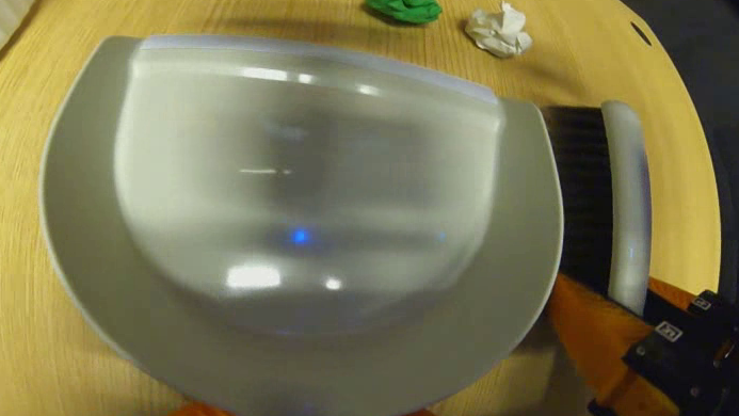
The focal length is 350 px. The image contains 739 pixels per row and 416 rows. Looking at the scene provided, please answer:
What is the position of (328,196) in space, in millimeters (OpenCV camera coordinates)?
(-17, -5, 140)

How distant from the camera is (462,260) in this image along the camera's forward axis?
0.15m

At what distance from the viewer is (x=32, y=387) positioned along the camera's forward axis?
0.287ft

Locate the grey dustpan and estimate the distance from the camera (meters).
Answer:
[304, 198], 0.137 meters

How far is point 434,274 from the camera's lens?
147 millimetres

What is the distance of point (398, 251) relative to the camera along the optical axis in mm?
144

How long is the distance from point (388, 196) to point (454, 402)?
0.12 metres

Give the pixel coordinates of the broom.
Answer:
(608, 190)

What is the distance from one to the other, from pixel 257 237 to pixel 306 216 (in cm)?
2.2

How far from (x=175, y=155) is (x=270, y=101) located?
0.156 feet

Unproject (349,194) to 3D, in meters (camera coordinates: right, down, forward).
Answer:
(-0.008, -0.006, 0.142)

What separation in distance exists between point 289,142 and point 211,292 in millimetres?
77

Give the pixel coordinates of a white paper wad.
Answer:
[500, 28]

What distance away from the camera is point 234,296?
0.398 ft

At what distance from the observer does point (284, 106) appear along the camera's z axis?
5.35 inches

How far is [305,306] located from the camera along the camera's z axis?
0.421ft

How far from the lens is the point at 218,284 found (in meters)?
0.12
